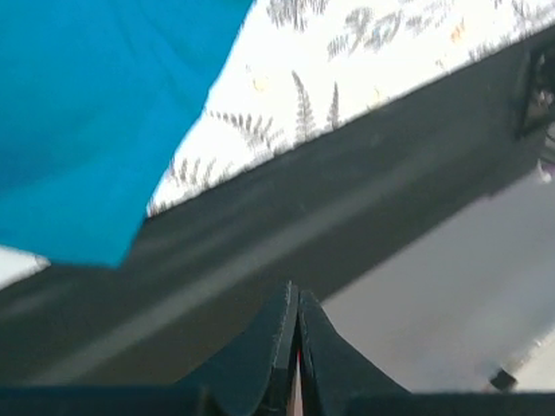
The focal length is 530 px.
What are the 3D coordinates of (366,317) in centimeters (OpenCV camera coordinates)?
(6.5, 8.0, 38.1)

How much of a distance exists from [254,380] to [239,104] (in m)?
0.16

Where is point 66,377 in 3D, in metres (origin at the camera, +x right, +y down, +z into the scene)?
(-0.095, 0.076, 0.236)

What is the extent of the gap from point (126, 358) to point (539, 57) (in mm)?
312

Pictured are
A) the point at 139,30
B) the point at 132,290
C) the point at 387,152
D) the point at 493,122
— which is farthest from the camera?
the point at 493,122

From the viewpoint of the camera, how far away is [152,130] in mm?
200

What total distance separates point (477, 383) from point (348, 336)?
1.244 ft

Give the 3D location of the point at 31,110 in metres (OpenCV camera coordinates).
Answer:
(-0.077, -0.031, 0.170)

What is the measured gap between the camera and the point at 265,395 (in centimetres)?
7.2

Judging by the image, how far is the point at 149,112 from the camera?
0.20 m

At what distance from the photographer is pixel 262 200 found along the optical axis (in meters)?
0.26

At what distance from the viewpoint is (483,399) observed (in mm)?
31

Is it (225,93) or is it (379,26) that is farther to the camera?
(379,26)

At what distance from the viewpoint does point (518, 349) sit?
703mm

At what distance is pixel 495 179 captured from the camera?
1.299ft

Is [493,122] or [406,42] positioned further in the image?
[493,122]

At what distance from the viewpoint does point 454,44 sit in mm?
287

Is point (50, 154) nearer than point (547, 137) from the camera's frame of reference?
Yes

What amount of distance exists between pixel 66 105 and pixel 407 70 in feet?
0.56

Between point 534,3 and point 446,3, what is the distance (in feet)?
0.28

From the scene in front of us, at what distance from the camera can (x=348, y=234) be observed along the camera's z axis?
0.31 meters

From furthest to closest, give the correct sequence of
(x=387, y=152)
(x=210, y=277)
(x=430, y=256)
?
(x=430, y=256) > (x=387, y=152) > (x=210, y=277)

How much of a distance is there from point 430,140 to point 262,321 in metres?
0.24
